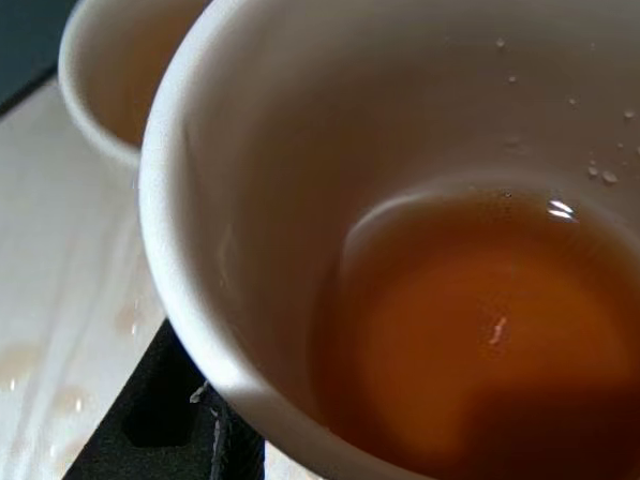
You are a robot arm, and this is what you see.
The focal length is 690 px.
Prompt: Taking depth into account, what's the distance between the cup @ (x=529, y=201) and point (x=32, y=105)? Give it in meters. Round it.
Response: about 0.27 meters

Prompt: Is it the case that the cup @ (x=529, y=201) lies farther from the camera than point (x=109, y=263)? Return a boolean.
Response: false

Prompt: Next, the distance between point (x=377, y=196) and point (x=0, y=133). Give it in meters. Round it.
Response: about 0.25 meters

Prompt: What distance separates point (x=0, y=133) from the camera? Give it in meters. Round it.
Response: about 0.32 meters

Prompt: Where along the depth axis is point (x=32, y=105), counting from the camera? Give it in meters. Round it.
Response: about 0.33 meters

Prompt: What's the camera depth reading for point (x=377, y=196)? Give it in meters. Round it.
Response: about 0.12 meters

Prompt: Which is the more faraway one, point (x=606, y=205) or point (x=29, y=229)?
Response: point (x=29, y=229)

Prompt: Any idea how far point (x=29, y=229) is from point (x=606, y=205)? Give it in meters. Round it.
Response: about 0.24 meters

